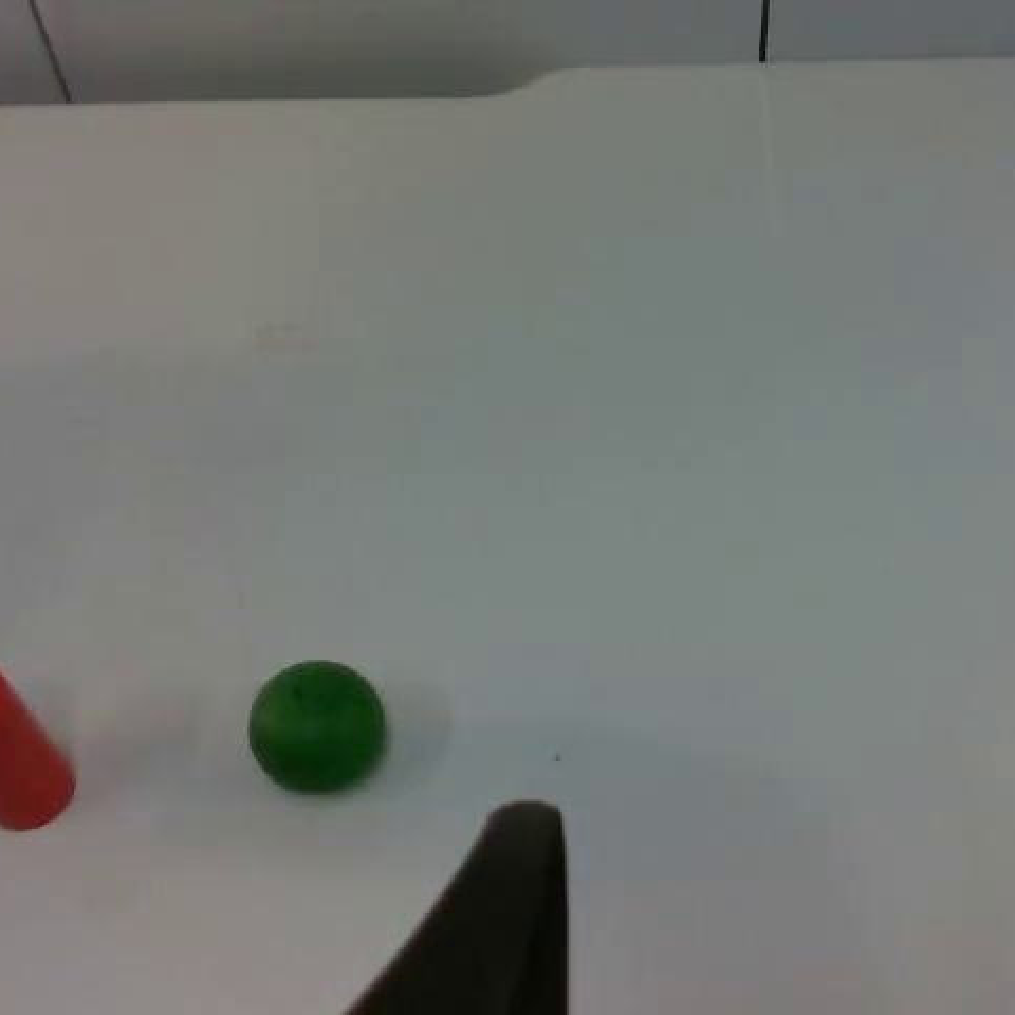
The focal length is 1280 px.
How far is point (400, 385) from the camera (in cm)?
56.6
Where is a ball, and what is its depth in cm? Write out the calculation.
Position in the image: (318, 726)
Opposite edges: (248, 727), (388, 727)
Span in pixels = 388 − 248 = 140 px
True span ≈ 4.4 cm
Distance from the camera = focal length × true span ÷ span in pixels = 1280 × 4.4 ÷ 140 = 40.2 cm
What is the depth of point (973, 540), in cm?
50.5
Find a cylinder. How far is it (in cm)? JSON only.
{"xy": [5, 745], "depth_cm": 39.7}
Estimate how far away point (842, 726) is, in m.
0.450
